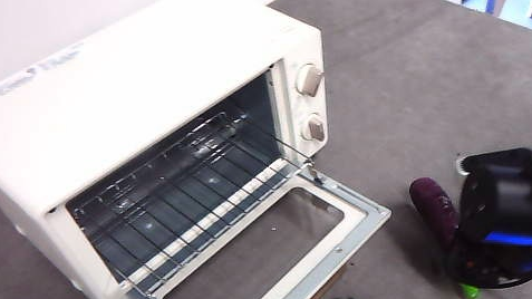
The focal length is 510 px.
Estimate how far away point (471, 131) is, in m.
0.77
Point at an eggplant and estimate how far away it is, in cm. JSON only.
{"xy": [433, 204], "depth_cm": 61.6}
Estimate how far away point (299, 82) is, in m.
0.60
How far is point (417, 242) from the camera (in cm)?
63.5
